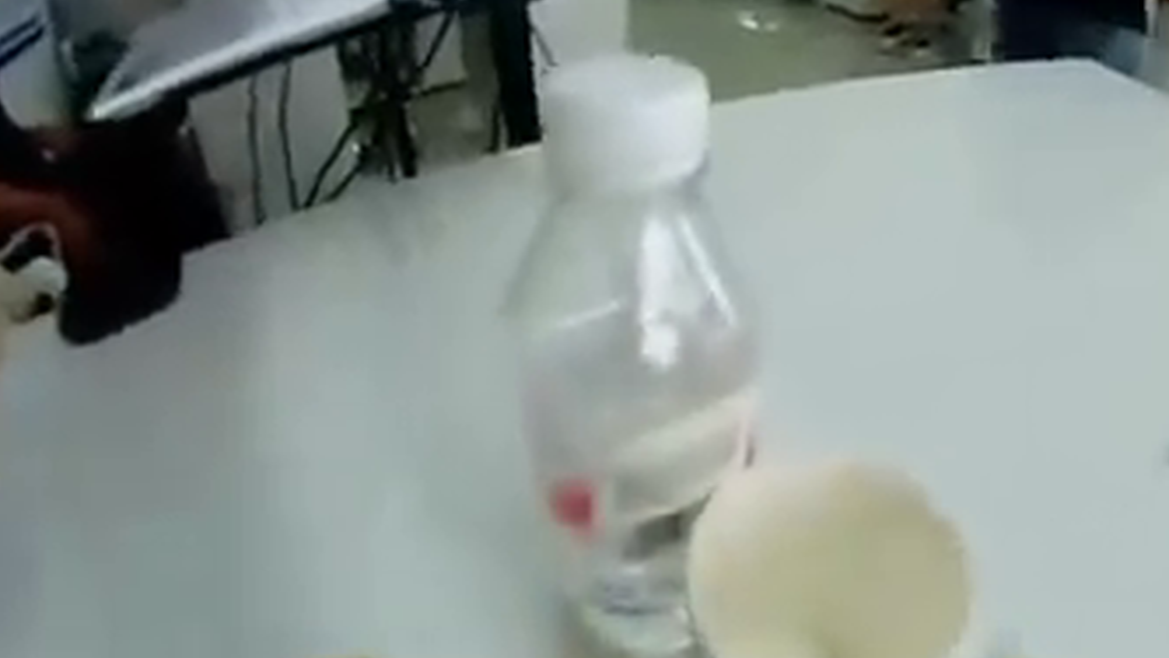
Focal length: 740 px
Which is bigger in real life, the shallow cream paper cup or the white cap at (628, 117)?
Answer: The shallow cream paper cup
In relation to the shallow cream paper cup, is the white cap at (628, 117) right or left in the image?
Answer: Left
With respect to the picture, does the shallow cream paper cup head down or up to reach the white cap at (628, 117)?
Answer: Up
